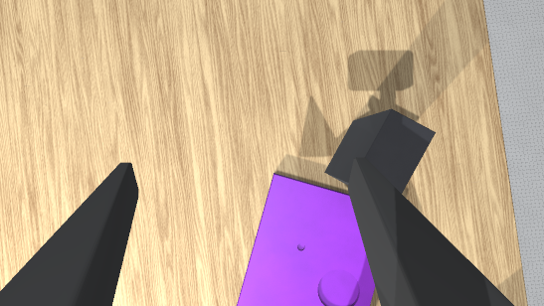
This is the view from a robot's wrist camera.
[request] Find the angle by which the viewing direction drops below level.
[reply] 89°.
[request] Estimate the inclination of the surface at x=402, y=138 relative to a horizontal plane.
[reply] 0°.
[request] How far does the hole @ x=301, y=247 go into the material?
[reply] 0.4 cm.
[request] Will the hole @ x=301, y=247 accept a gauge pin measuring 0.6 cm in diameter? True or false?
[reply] True.
